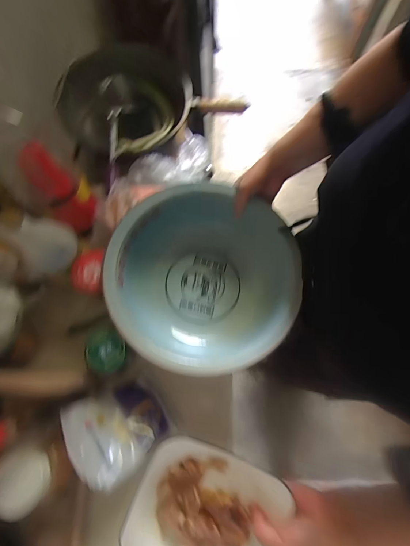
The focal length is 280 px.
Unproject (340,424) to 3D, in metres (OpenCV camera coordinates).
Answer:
(0.493, 0.554, 1.012)

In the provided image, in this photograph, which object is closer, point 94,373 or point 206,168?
point 94,373

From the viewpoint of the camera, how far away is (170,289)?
508 mm

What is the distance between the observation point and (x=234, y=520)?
324 millimetres

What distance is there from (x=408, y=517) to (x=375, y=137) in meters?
0.383

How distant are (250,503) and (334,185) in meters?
0.390

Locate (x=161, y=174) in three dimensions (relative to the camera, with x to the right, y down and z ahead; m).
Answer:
(-0.098, -0.223, 0.625)

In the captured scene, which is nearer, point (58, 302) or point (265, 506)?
point (265, 506)

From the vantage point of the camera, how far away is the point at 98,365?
1.465 ft

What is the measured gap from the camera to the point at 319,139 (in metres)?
0.390

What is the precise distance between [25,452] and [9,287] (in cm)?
22.3

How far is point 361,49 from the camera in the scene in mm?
1130

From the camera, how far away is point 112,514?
45.5 cm

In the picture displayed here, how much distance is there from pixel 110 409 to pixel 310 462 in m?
0.915

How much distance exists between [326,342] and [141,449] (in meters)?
0.323

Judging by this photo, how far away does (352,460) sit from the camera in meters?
0.983

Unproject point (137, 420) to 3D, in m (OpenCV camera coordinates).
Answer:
(-0.106, 0.234, 0.439)

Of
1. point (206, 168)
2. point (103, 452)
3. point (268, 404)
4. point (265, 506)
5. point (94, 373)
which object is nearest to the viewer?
point (265, 506)

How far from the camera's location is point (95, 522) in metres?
0.447

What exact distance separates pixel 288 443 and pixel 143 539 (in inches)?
33.99

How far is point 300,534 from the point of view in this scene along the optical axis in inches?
11.59

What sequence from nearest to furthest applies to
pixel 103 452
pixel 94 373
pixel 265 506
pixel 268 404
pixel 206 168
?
pixel 265 506 < pixel 103 452 < pixel 94 373 < pixel 206 168 < pixel 268 404
